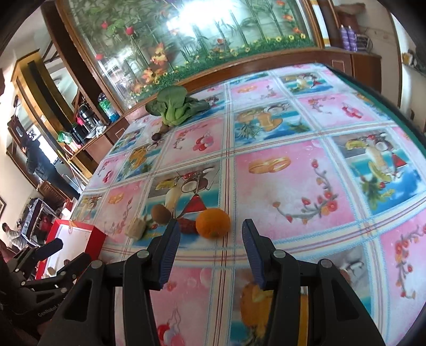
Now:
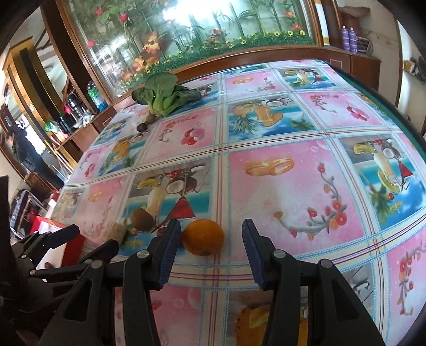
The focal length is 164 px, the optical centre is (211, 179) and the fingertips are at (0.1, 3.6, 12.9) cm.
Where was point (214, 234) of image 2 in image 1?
[222, 222]
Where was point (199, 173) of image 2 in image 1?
[210, 174]
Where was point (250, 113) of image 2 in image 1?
[253, 120]
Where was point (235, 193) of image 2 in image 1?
[240, 188]
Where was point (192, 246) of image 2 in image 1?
[203, 232]
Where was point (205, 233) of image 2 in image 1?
[214, 222]
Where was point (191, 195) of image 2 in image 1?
[203, 192]
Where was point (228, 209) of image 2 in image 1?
[234, 202]
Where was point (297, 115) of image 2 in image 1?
[295, 119]
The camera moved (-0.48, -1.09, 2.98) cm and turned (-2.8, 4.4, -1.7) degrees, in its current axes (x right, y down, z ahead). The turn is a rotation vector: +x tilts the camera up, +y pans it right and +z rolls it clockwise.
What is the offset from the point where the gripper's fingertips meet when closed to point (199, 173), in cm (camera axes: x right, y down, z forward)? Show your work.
Match in image 1: (210, 174)
Lens distortion: small
Corrected for the turn = (210, 174) rotated by (2.8, -4.4, 1.7) degrees = (198, 166)
Disparity in y = 166 - 173 = -7 px, too small to triangulate
Estimated depth ~ 18.7 cm
Right of the camera = (x - centre x) * depth / focal length = (199 - 211) * 18.7 / 164 = -1.4 cm
Down from the camera = (y - centre y) * depth / focal length = (173 - 179) * 18.7 / 164 = -0.7 cm
From the fingertips = (right, down, depth) - fingertips = (-1.4, -0.7, 18.7) - (0.1, 3.6, 12.9) = (-1.5, -4.3, 5.8) cm
Between the fingers? no
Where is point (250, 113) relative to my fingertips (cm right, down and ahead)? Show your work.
Match in image 1: (253, 120)
Lens distortion: small
Corrected for the turn = (253, 120) rotated by (2.8, -4.4, 1.7) degrees = (242, 113)
Disparity in x = 242 - 250 = -8 px, too small to triangulate
Estimated depth ~ 23.7 cm
Right of the camera ~ 6.2 cm
Down from the camera ~ -10.4 cm
From the fingertips = (right, down, depth) - fingertips = (6.2, -10.4, 23.7) - (0.1, 3.6, 12.9) = (6.1, -14.0, 10.8) cm
Between the fingers? no
